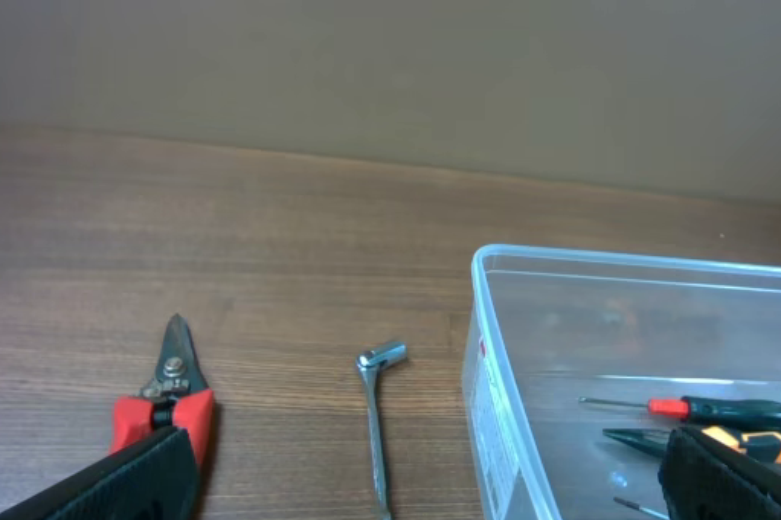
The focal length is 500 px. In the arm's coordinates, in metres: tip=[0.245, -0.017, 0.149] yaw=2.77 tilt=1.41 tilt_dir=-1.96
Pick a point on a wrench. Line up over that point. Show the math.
Wrench: pixel (382, 357)
Going straight down, the gripper lands: below the picture
Offset right in the picture ≈ -0.011 m
Offset up in the picture ≈ 0.176 m
Picture right, in the arm's axes = (cos(yaw), sin(yaw)) = (cos(2.77), sin(2.77)) = (-0.932, 0.363)
Picture up, in the arm's axes = (-sin(yaw), cos(yaw)) = (-0.363, -0.932)
Move = offset right × picture right + offset up × picture up = -0.011 × (-0.932, 0.363) + 0.176 × (-0.363, -0.932) = (-0.054, -0.168) m
Goal = tip + move = (0.245, -0.017) + (-0.054, -0.168) = (0.191, -0.185) m
Distance to move = √((-0.054)² + (-0.168)²) = 0.176 m
Lined up to begin with (within 0.02 m)? 0.176 ≥ 0.02, so no
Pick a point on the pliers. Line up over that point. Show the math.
Pliers: pixel (173, 401)
Going straight down, the gripper lands: below the picture
Offset right in the picture ≈ -0.122 m
Offset up in the picture ≈ 0.124 m
Picture right, in the arm's axes = (cos(yaw), sin(yaw)) = (cos(2.77), sin(2.77)) = (-0.932, 0.363)
Picture up, in the arm's axes = (-sin(yaw), cos(yaw)) = (-0.363, -0.932)
Move = offset right × picture right + offset up × picture up = -0.122 × (-0.932, 0.363) + 0.124 × (-0.363, -0.932) = (0.069, -0.160) m
Goal = tip + move = (0.245, -0.017) + (0.069, -0.160) = (0.314, -0.177) m
Distance to move = √(0.069² + (-0.160)²) = 0.174 m
Lined up to begin with (within 0.02 m)? 0.174 ≥ 0.02, so no
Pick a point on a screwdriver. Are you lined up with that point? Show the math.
Screwdriver: pixel (739, 414)
Going straight down, the gripper lands: below the picture
Offset right in the picture ≈ 0.224 m
Offset up in the picture ≈ 0.153 m
Picture right, in the arm's axes = (cos(yaw), sin(yaw)) = (cos(2.77), sin(2.77)) = (-0.932, 0.363)
Picture up, in the arm's axes = (-sin(yaw), cos(yaw)) = (-0.363, -0.932)
Move = offset right × picture right + offset up × picture up = 0.224 × (-0.932, 0.363) + 0.153 × (-0.363, -0.932) = (-0.264, -0.061) m
Goal = tip + move = (0.245, -0.017) + (-0.264, -0.061) = (-0.019, -0.078) m
Distance to move = √((-0.264)² + (-0.061)²) = 0.271 m
Lined up (within 0.02 m)? 0.271 ≥ 0.02, so no
